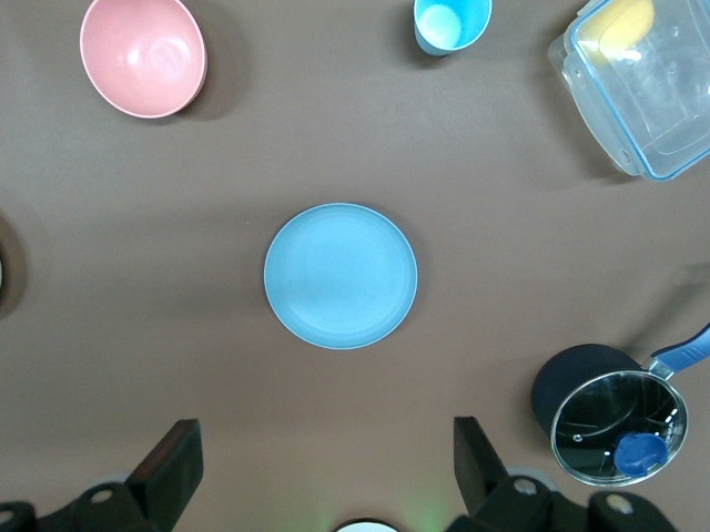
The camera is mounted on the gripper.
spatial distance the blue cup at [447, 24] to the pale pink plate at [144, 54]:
36.3 cm
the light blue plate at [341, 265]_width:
20.3 cm
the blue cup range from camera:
49.7 cm
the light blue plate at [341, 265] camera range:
57.9 cm
